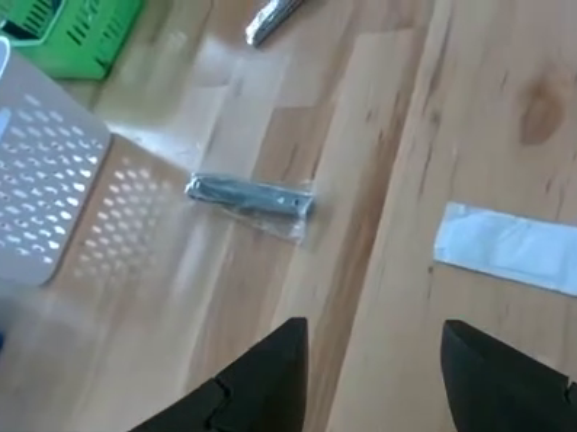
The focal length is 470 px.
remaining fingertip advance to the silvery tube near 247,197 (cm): 16.0
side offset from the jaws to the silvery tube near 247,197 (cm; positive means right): -5.7
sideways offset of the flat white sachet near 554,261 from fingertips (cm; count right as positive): 8.0
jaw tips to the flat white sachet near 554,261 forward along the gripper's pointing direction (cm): 8.4
